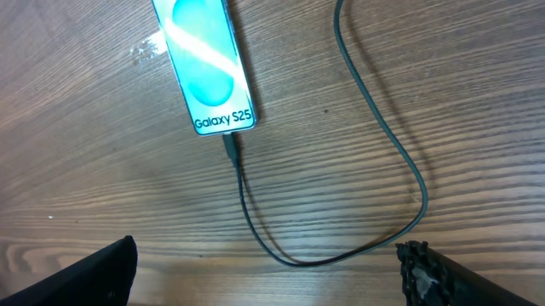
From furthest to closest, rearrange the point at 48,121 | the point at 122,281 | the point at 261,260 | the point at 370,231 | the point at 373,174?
the point at 48,121 > the point at 261,260 > the point at 370,231 > the point at 373,174 > the point at 122,281

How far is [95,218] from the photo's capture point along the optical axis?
411 millimetres

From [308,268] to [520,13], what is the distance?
0.872ft

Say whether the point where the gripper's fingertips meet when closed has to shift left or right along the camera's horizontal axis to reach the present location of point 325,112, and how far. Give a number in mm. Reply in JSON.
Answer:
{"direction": "right", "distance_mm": 46}

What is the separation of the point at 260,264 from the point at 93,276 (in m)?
0.267

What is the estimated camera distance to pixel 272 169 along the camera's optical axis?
10.41 inches

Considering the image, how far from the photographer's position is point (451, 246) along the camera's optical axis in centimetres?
22.7

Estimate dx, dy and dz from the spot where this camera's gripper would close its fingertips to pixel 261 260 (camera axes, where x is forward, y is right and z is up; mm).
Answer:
(220, -10, -89)

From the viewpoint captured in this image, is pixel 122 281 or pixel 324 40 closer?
pixel 122 281

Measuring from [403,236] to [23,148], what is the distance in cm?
52.7

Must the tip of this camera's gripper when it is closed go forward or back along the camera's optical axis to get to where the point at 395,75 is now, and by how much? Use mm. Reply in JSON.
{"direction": "forward", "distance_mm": 103}

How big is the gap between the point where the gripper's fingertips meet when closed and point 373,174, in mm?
161

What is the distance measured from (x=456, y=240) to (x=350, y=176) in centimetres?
9.9

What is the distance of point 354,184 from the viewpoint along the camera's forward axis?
0.784 feet

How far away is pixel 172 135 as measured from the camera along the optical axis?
29.6 cm

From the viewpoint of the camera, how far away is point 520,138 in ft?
0.602

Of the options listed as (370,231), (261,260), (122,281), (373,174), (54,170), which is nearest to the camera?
(122,281)

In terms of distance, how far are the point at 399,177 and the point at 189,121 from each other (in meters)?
0.202

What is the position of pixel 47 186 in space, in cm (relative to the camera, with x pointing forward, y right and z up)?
(43.0, -35.0, -5.4)

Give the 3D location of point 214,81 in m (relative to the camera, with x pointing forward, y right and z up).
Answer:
(0.244, -0.049, 0.063)

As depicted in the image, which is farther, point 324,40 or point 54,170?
point 54,170

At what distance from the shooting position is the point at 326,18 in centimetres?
20.1

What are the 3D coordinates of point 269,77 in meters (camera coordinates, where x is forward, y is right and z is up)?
(0.233, 0.000, 0.063)

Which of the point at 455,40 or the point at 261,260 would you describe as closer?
the point at 455,40

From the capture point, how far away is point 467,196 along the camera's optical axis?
209 mm

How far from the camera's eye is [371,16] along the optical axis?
190 mm

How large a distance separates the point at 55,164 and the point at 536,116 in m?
0.533
